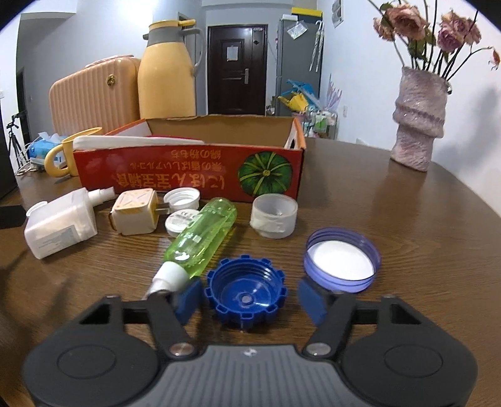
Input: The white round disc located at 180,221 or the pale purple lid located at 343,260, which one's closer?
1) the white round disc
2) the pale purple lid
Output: 2)
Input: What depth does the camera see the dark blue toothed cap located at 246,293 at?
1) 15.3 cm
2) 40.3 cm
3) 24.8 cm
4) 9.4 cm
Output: 1)
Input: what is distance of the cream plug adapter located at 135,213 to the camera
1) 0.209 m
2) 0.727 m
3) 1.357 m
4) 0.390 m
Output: 1)
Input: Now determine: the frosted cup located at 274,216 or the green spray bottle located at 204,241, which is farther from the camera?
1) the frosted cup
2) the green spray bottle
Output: 1)
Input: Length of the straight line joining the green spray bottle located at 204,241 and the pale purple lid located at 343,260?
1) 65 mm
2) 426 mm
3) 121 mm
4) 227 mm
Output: 3)
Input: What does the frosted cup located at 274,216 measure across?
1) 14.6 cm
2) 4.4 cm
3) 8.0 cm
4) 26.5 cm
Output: 2)
